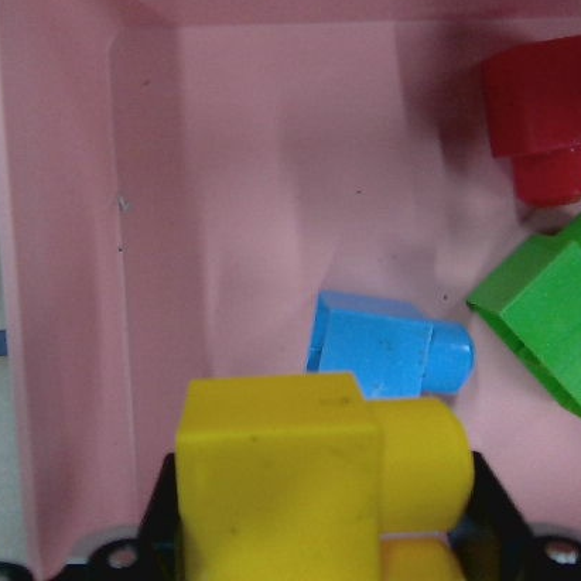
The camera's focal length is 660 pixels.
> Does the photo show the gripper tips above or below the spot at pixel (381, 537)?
Above.
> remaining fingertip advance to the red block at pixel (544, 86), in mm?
86 millimetres.
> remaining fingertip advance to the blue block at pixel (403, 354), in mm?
76 millimetres.
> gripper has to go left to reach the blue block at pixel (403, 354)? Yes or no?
No.
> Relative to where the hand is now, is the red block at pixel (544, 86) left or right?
Right.
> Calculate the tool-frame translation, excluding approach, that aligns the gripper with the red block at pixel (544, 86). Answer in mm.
Right: 81 millimetres, up: 105 millimetres.
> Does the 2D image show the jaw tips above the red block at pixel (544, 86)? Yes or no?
No.
